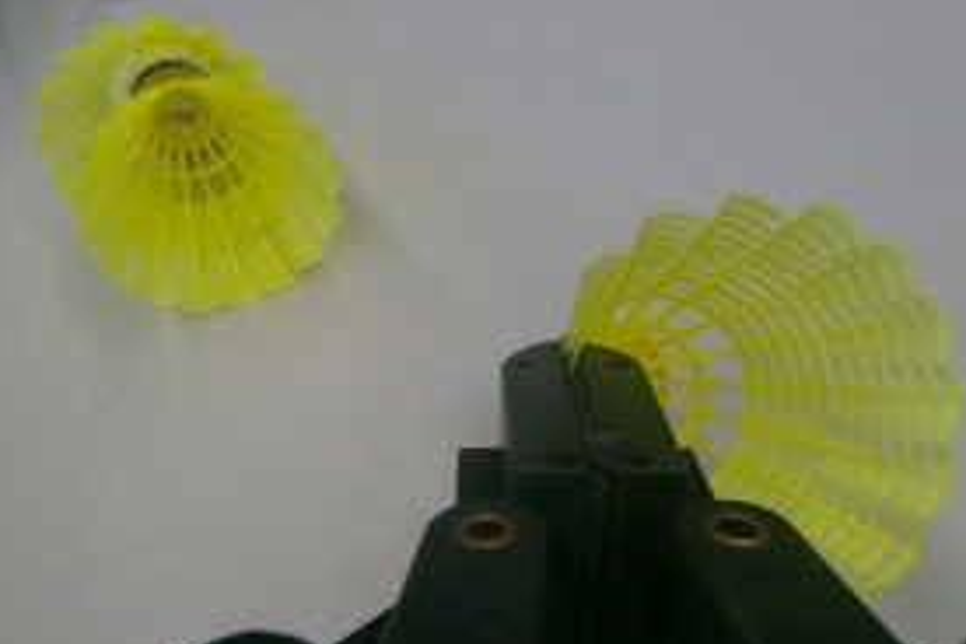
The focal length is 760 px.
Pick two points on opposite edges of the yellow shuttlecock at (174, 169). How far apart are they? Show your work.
Real size ≈ 6.2 cm
Edges: (89, 251), (264, 84)
Size in the image = √((264 - 89)² + (251 - 84)²) = 242 px
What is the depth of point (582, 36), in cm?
27.6
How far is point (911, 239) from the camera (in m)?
0.220
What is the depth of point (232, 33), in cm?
28.4
